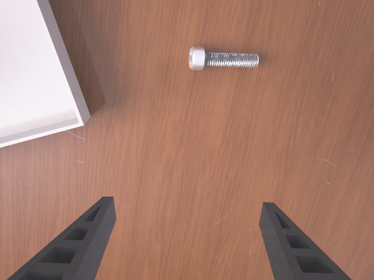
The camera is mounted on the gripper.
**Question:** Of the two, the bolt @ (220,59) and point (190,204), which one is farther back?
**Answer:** point (190,204)

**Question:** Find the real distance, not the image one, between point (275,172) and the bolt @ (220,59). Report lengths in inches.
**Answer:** 5.4

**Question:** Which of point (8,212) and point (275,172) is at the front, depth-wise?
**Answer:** point (8,212)

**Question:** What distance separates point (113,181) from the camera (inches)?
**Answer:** 9.5

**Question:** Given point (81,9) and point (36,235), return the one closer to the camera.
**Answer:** point (81,9)

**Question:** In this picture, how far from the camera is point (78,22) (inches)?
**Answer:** 7.8

